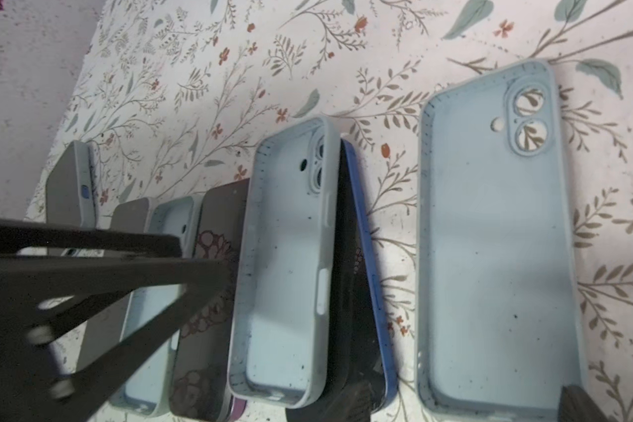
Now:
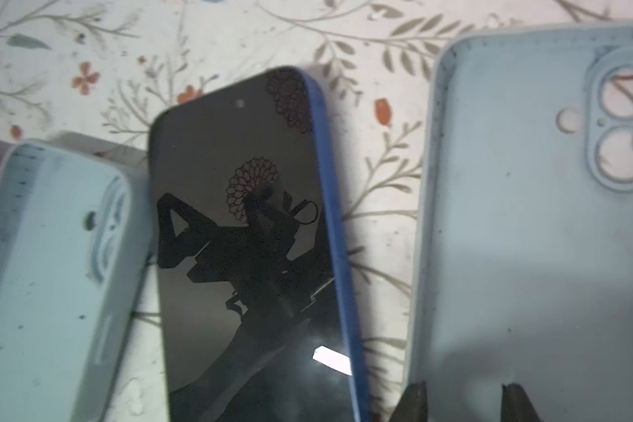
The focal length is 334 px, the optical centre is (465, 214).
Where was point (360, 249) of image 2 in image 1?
[377, 229]
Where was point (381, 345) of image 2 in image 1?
[390, 282]
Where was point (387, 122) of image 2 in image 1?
[387, 156]
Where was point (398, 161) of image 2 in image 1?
[394, 175]
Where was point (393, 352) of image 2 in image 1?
[398, 283]
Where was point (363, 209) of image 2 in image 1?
[377, 206]
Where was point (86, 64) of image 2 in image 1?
[241, 166]
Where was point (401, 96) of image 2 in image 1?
[393, 140]
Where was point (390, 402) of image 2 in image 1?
[397, 315]
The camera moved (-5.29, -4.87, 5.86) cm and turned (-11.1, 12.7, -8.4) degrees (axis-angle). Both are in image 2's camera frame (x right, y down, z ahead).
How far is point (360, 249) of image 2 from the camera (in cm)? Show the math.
Match in image 1: (377, 229)
Lens distortion: small
Without the rotation = (377, 229) rotated by (11.1, -12.7, 8.4) degrees = (293, 142)
Disparity in y = 142 - 249 = -107 px
Pixels from centre = 142 - 214 = -72 px
Depth = (focal length * move down - pixels from centre * move ahead) / disparity = (334 * (-4.87) - (-72) * 5.86) / (-107) = (-1626.58 - (-421.92)) / (-107) = -1204.66 / (-107) = 11.3 cm
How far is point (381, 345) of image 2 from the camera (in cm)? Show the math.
Match in image 1: (390, 282)
Lens distortion: small, but non-square pixels can throw off triangulation
Estimated depth ~ 10.8 cm
